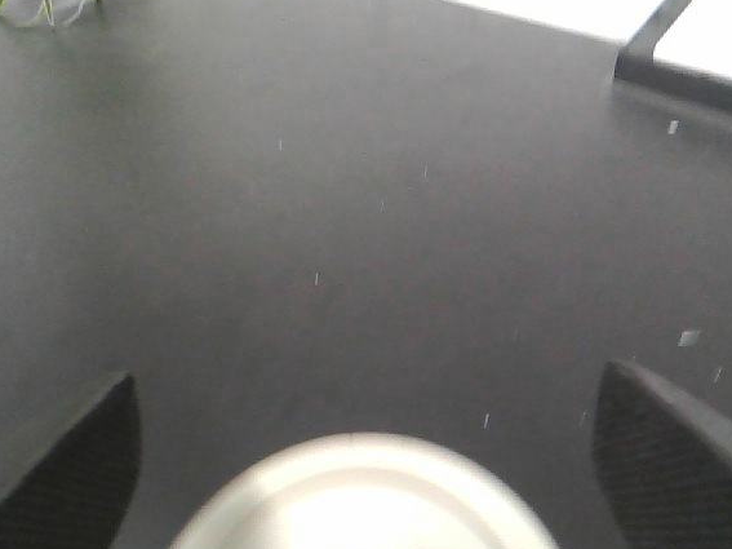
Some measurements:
### What distance separates point column 487, row 246 from the camera in cm?
Measured from the camera, point column 487, row 246 is 35.0cm away.

### Depth check: which is nearer the camera, point column 83, row 141 or point column 467, row 536?
Of point column 83, row 141 and point column 467, row 536, nearest the camera position is point column 467, row 536.

### Find the depth of point column 437, row 211. (in cm)
Point column 437, row 211 lies at roughly 38.2cm from the camera.

### Along the viewing direction, how far away is point column 141, row 293 in cm?
Measured from the camera, point column 141, row 293 is 32.7cm away.

### Could you estimate how far point column 429, row 403 is from the camera in cm?
By my estimate, point column 429, row 403 is 26.2cm from the camera.

### How far into the scene is point column 620, row 518, counting from the camera in cm?
Measured from the camera, point column 620, row 518 is 10.2cm away.

### For the log: distance between point column 141, row 293 and point column 467, row 536 in cm?
The distance of point column 141, row 293 from point column 467, row 536 is about 25.2cm.

